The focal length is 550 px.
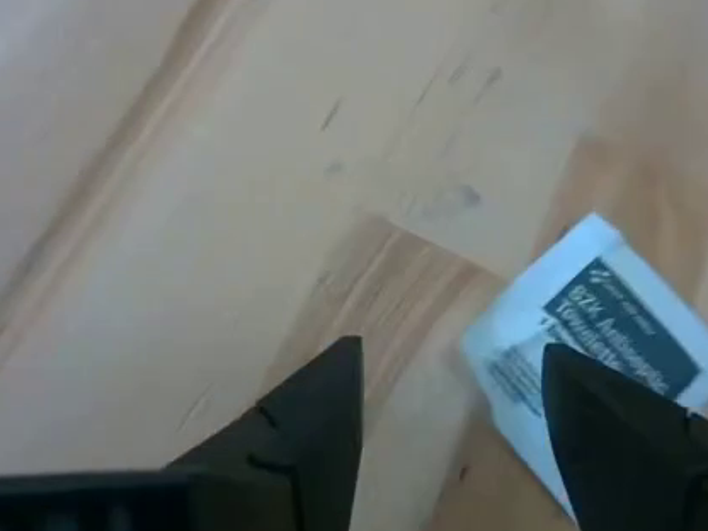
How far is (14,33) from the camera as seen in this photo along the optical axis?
13.7 centimetres

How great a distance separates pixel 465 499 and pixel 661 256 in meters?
0.08

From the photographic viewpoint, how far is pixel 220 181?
0.13 meters

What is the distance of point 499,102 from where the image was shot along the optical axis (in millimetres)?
142

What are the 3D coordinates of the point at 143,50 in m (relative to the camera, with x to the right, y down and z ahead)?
(-0.050, -0.052, 0.139)

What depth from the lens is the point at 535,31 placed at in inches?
5.87

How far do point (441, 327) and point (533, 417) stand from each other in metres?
0.03

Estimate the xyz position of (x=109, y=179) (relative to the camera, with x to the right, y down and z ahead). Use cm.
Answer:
(-5.4, -1.9, 12.9)

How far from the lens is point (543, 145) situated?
14.0cm

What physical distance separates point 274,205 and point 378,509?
0.232 feet

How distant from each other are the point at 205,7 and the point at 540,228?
101 mm

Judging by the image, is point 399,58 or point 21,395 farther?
point 399,58

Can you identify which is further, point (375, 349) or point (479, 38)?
point (479, 38)

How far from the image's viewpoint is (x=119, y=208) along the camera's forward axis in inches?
5.02

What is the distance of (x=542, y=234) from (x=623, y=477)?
0.07 m

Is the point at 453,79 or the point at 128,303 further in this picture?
the point at 453,79

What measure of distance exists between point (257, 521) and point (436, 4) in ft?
0.46

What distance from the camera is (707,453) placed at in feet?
0.20

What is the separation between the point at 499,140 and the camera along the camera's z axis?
0.14m

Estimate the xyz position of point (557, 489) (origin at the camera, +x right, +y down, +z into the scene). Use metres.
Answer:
(0.045, 0.049, 0.117)

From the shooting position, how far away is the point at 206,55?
0.14 meters
